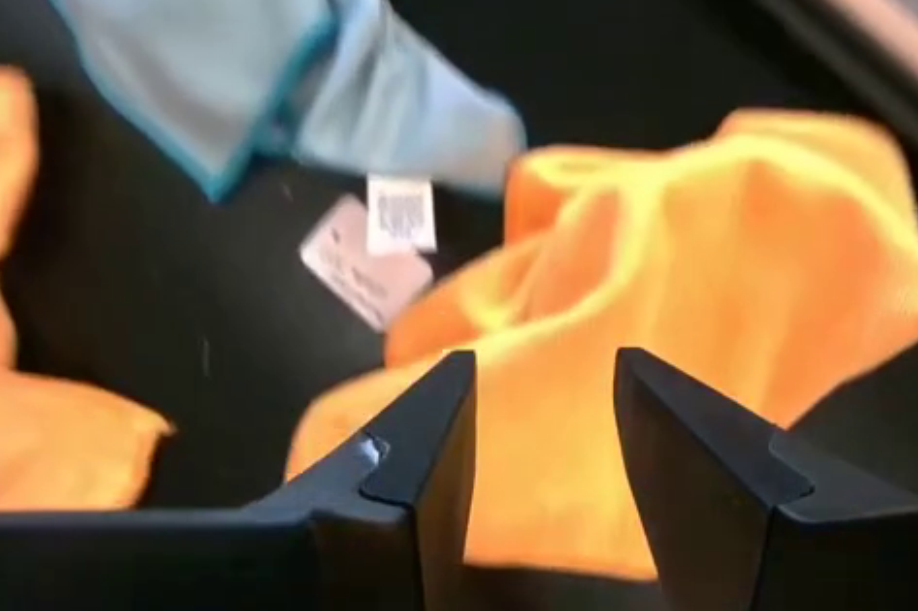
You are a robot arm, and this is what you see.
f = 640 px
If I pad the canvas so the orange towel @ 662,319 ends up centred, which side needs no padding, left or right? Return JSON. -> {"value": "left"}
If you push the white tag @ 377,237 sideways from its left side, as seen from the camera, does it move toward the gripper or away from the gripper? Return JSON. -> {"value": "toward the gripper"}
